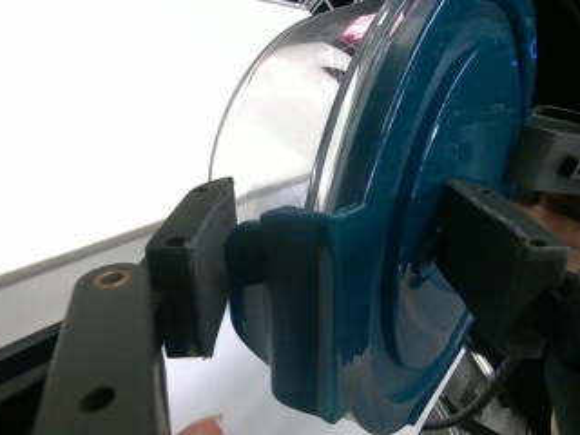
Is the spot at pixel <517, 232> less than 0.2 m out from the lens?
Yes.
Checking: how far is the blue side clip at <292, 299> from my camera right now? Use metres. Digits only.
0.082
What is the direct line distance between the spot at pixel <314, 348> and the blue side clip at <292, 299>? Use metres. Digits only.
0.012
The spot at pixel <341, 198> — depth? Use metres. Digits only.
0.083
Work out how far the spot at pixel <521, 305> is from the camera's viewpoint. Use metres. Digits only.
0.075
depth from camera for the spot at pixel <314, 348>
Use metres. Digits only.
0.084
